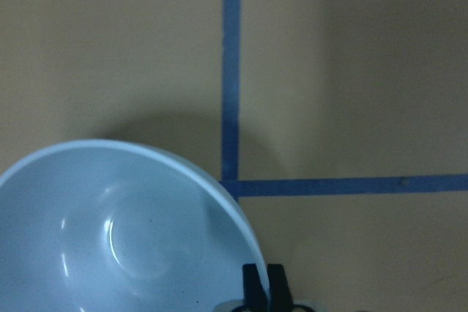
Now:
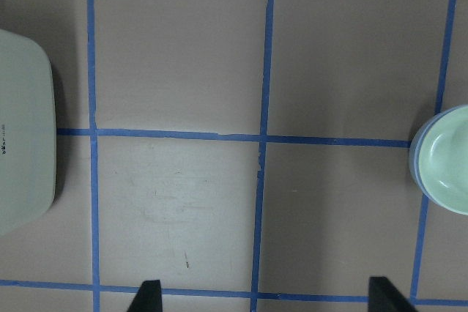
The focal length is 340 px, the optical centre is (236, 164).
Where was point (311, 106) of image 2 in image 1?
[344, 104]
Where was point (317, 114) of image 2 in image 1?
[359, 122]
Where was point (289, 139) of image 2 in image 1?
[295, 186]
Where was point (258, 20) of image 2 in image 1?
out of view
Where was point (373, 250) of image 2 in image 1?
out of view
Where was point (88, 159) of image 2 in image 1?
out of view
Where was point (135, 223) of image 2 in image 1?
out of view
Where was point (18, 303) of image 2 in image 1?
out of view
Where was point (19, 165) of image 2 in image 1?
out of view
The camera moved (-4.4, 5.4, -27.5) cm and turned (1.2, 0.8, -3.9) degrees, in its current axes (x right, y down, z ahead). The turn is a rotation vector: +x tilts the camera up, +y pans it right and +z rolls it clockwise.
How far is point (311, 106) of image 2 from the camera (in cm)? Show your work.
Match in image 1: (344, 104)
Lens distortion: small
Corrected for the turn = (344, 104) rotated by (-1.2, -0.8, 3.9) degrees = (342, 119)
Shift in x = 342 - 311 = 31 px
Pixels from centre = 342 - 236 = 106 px
Depth = (focal length × move right - pixels from centre × move ahead) / shift = (340 × (-4.4) - 106 × (-27.5)) / 31 = (-1496 - (-2915)) / 31 = 1419 / 31 = 45.8 cm
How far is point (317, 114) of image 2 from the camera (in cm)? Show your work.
Match in image 1: (359, 122)
Lens distortion: small
Corrected for the turn = (359, 122) rotated by (-1.2, -0.8, 3.9) degrees = (356, 138)
Shift in x = 356 - 317 = 39 px
Pixels from centre = 356 - 236 = 120 px
Depth = (focal length × move right - pixels from centre × move ahead) / shift = (340 × (-4.4) - 120 × (-27.5)) / 39 = (-1496 - (-3300)) / 39 = 1804 / 39 = 46.3 cm
